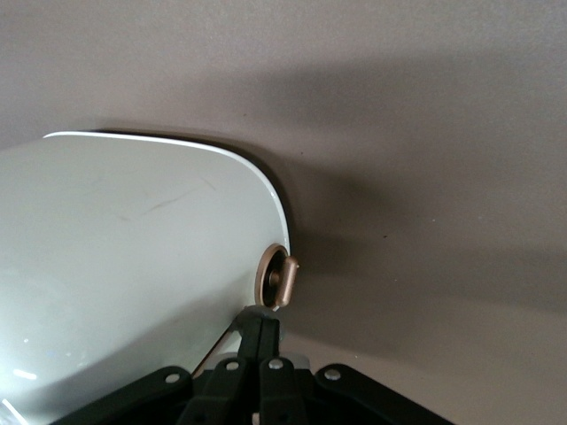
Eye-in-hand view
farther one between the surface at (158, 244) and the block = no block in view
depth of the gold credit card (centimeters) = no gold credit card in this image
pixel of the small tan knob = (282, 281)
depth to the surface at (137, 216) (centimeters) = 14.3
